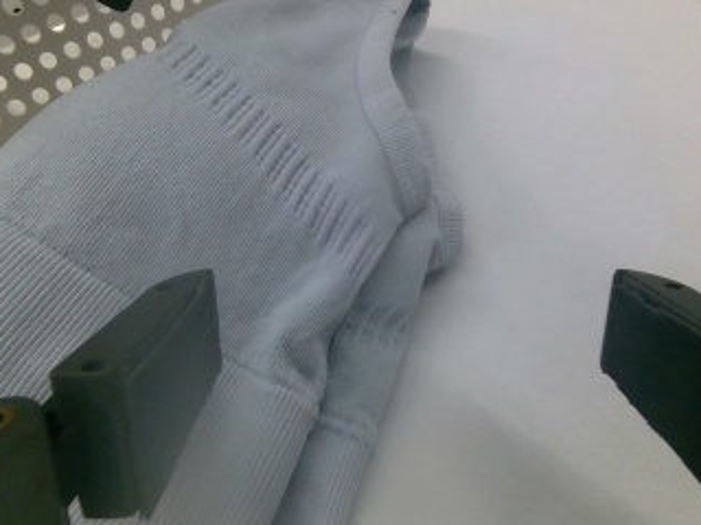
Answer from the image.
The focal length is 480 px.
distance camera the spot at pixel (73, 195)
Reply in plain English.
12.2 centimetres.

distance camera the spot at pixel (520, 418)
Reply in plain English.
14.1 centimetres.

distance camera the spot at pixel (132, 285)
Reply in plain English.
10.8 centimetres.

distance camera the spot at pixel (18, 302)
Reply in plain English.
11.0 centimetres.

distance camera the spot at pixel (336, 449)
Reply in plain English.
14.1 centimetres.

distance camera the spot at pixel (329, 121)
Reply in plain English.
16.3 centimetres.

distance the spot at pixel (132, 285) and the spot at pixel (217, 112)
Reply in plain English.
About 6.5 centimetres apart.

